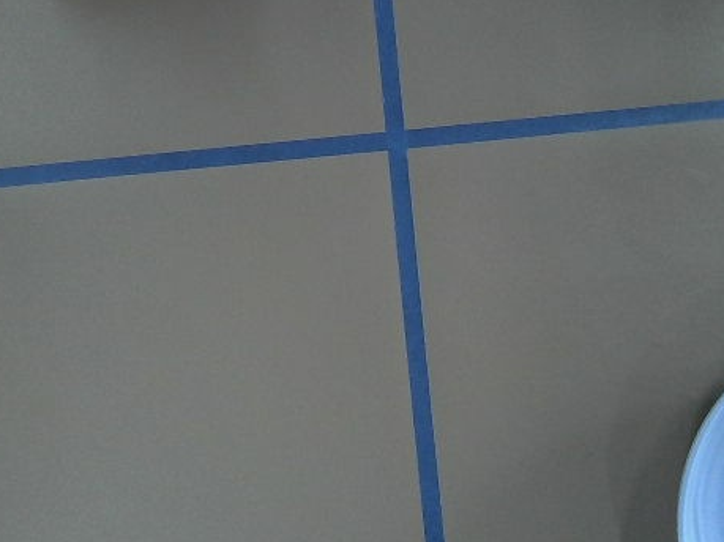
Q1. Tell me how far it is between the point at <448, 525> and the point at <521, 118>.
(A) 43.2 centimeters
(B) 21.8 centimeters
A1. (B)

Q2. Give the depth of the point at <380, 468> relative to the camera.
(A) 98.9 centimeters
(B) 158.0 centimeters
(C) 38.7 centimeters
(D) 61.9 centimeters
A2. (C)

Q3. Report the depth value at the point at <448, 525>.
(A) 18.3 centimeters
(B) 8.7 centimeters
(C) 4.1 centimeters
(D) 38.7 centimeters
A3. (D)

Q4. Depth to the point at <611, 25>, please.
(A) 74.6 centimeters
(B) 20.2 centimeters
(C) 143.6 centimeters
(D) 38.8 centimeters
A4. (D)

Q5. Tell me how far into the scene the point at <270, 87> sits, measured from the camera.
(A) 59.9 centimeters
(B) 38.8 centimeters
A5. (B)

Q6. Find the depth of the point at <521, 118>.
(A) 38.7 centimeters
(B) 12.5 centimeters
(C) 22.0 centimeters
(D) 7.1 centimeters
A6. (A)

